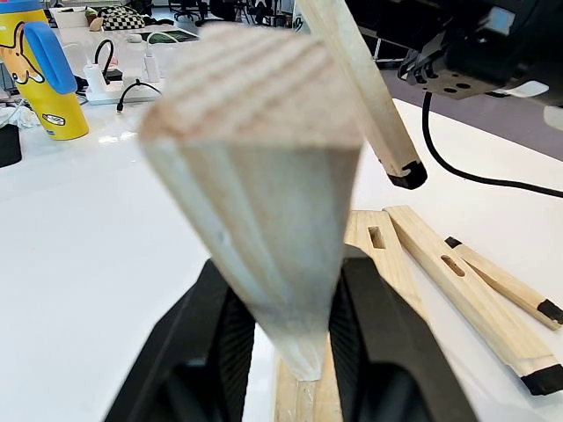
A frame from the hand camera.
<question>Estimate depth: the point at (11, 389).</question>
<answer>19.8 centimetres.</answer>
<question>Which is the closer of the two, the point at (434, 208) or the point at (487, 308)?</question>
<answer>The point at (487, 308).</answer>
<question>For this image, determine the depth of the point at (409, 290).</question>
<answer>26.0 centimetres.</answer>
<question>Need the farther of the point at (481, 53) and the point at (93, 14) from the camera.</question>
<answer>The point at (93, 14).</answer>
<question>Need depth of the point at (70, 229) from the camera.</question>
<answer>32.9 centimetres.</answer>
